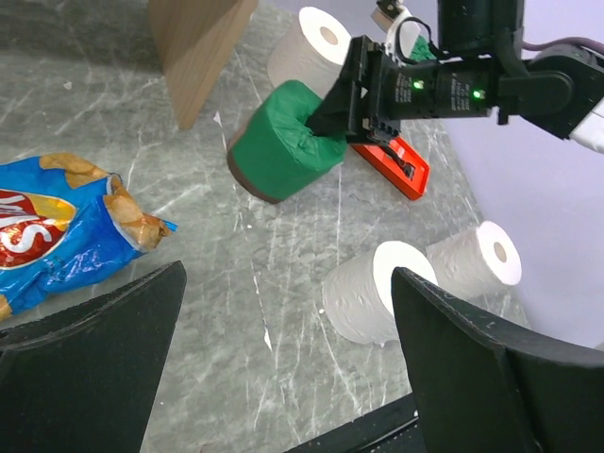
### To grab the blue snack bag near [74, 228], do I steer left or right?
Confirmed: left.

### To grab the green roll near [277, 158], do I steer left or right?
Confirmed: left.

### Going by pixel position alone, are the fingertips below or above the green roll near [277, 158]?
In the image, the fingertips are below the green roll near [277, 158].

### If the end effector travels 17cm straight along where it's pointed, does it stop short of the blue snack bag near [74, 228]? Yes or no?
no

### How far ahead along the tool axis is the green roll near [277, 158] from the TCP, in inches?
I'd say 9.7in.

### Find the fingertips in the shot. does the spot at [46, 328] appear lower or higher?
In the shot, the spot at [46, 328] appears lower than the fingertips.

